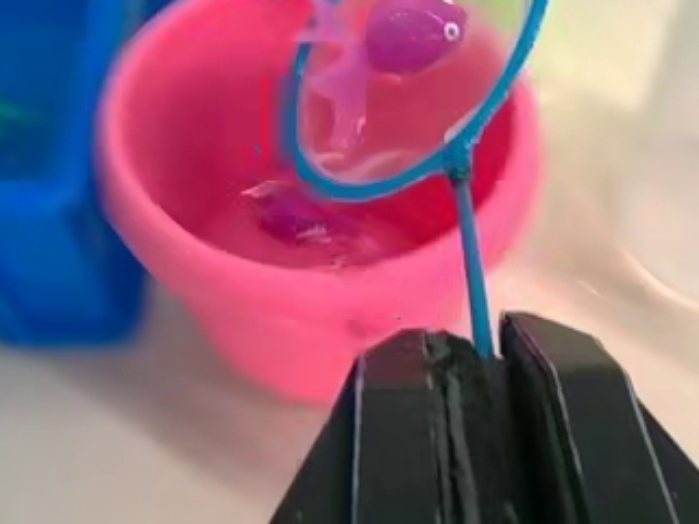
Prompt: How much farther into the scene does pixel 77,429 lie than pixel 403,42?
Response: 7.7 centimeters

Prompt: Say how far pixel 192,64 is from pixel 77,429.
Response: 12.1 centimeters

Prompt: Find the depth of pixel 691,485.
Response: 6.2 centimeters

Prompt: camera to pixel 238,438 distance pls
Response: 27.7 centimeters

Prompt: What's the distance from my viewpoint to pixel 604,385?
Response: 6.9 centimeters

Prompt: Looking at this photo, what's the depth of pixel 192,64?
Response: 26.1 centimeters

